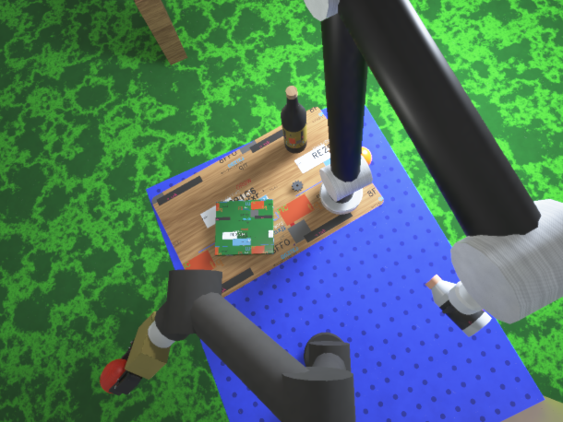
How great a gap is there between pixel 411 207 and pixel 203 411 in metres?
1.48

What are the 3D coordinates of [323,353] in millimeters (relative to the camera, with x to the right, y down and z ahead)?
(95, 324, 776)

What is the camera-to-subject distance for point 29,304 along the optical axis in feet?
6.47

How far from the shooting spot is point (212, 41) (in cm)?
236.1

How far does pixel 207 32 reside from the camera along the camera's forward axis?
2.38 metres

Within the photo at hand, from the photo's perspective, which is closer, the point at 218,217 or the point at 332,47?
the point at 332,47

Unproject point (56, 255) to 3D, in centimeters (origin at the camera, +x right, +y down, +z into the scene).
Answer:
(-134.4, 26.8, 203.8)

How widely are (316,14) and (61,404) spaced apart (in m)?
2.23

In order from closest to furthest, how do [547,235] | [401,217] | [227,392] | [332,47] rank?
1. [547,235]
2. [332,47]
3. [227,392]
4. [401,217]

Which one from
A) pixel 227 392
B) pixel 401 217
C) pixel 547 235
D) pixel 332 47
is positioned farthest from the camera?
pixel 401 217

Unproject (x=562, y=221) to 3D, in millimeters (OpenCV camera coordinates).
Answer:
(293, 11, 358)

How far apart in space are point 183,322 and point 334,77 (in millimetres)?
490

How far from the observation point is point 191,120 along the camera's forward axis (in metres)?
2.21

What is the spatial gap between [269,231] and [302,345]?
350 mm

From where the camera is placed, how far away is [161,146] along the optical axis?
7.143 feet

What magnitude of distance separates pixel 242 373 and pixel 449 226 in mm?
1732

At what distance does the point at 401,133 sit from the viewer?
2.08 metres

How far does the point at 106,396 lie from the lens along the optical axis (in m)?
1.81

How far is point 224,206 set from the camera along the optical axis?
111.0 centimetres

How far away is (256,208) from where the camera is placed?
3.608 feet

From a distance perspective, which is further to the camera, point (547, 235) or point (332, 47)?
point (332, 47)

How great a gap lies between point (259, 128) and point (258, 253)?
1274 mm
